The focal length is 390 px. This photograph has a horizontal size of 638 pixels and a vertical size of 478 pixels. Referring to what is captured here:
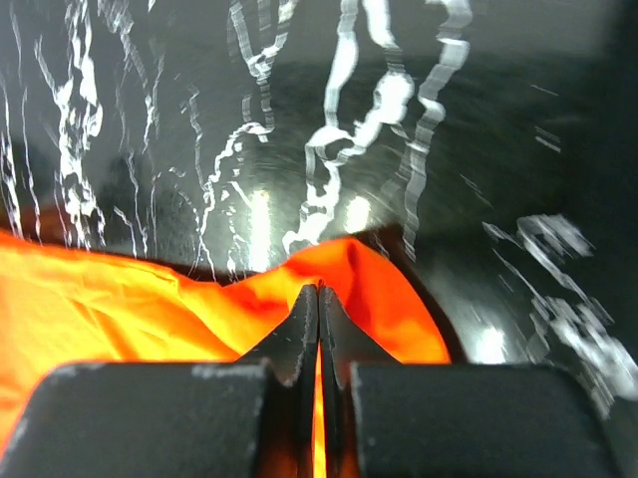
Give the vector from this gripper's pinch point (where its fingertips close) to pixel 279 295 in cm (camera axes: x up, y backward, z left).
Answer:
(-0.8, -5.5, 2.1)

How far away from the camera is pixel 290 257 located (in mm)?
202

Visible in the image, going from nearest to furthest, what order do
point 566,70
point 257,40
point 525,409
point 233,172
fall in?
point 525,409, point 566,70, point 257,40, point 233,172

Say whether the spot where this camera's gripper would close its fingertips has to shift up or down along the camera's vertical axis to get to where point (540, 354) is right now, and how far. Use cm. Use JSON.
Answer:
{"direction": "down", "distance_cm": 2.6}

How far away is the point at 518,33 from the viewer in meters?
0.140

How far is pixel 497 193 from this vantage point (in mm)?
155

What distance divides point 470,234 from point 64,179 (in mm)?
306

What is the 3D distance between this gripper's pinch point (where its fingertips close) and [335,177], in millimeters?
65

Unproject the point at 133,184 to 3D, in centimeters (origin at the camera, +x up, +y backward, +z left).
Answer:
(4.0, -26.4, 12.9)

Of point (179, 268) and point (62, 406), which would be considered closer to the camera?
point (62, 406)

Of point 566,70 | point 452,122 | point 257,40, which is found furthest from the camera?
point 257,40

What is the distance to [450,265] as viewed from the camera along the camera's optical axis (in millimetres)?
170

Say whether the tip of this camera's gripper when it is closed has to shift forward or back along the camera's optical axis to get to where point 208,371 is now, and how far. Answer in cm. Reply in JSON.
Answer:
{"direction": "back", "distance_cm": 11.5}

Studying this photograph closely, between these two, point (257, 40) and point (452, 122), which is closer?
point (452, 122)

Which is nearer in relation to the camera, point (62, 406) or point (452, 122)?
point (62, 406)

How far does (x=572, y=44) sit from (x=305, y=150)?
11.5 cm

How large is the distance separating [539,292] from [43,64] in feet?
1.173

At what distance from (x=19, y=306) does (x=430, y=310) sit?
0.400m

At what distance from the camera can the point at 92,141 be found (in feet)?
0.910

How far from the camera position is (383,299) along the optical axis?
0.173m

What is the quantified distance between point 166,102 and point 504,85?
0.610 feet

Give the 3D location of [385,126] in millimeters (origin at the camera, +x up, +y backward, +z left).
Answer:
(51, -171, -27)

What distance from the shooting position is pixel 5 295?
38.4 cm

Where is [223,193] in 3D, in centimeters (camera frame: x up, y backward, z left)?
(2.9, -22.6, 5.7)

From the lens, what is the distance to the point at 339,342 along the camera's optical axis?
91 millimetres

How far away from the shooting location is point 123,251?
0.286 meters

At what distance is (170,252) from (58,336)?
0.191 meters
